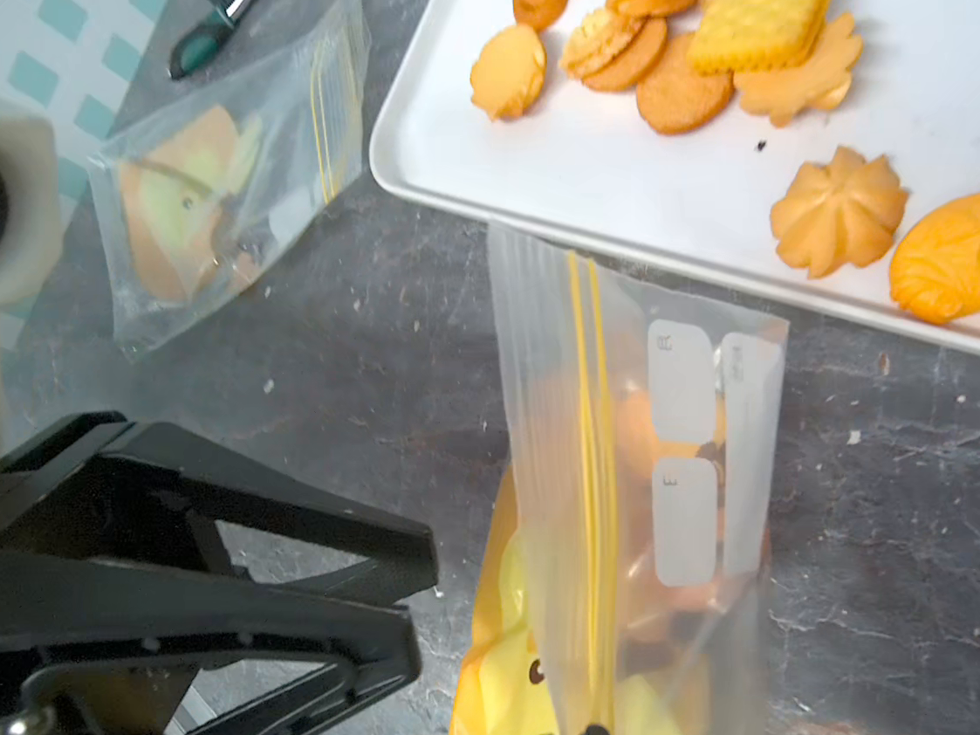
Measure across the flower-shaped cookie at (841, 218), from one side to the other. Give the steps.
Physical size ~ 3.8 cm
Edge pixels: (815, 165), (864, 266)
Apparent size = sqrt((864 - 815)**2 + (266 - 165)**2) = 112 px
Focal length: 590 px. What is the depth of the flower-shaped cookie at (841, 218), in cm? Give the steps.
Distance = focal length * physical size / apparent size = 590 * 3.8 / 112 = 20.0 cm
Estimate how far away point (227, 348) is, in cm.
36.6
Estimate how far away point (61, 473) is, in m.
0.13
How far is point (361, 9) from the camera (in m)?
0.37
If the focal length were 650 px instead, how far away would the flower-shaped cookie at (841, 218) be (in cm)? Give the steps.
Distance = focal length * physical size / apparent size = 650 * 3.8 / 112 = 22.1 cm
